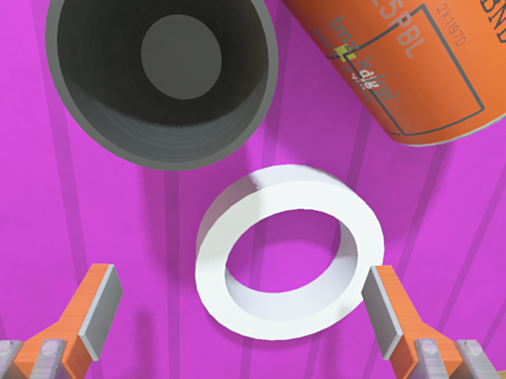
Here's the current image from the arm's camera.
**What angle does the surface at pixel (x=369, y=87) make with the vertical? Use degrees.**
19°

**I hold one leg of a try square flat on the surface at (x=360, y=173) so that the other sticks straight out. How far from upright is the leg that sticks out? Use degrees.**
0°

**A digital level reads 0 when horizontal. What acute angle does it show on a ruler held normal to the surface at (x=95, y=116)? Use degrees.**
2°

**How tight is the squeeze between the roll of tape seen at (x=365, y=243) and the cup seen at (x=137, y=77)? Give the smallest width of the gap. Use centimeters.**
4.1 centimetres

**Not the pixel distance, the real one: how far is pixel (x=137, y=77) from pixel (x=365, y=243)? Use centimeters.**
14.2 centimetres

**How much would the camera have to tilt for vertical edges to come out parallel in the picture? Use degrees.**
65°

